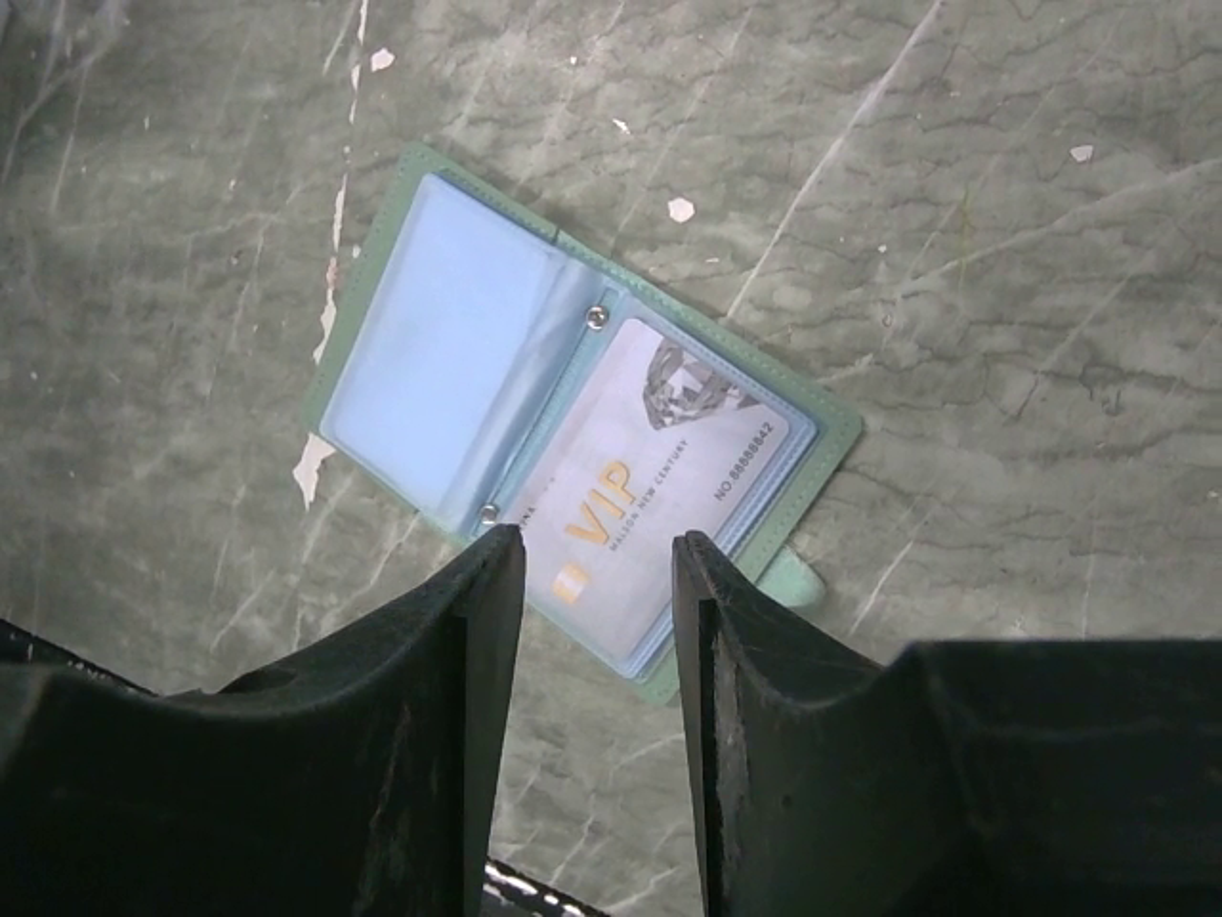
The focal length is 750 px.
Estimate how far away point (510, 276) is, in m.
0.218
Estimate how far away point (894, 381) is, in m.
0.195
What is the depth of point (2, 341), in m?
0.316
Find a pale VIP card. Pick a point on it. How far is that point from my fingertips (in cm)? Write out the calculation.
Where the fingertips would meet: pixel (609, 538), depth ≈ 14.9 cm
Pale VIP card: pixel (659, 449), depth ≈ 21.1 cm
Ahead = object depth - fingertip depth = 21.1 - 14.9 = 6.2 cm
Right of the fingertips ≈ 1.3 cm
Down from the fingertips ≈ -1.8 cm
Total distance = √(ahead² + right² + down²) = √(6.2² + 1.3² + (-1.8)²) = 6.6 cm
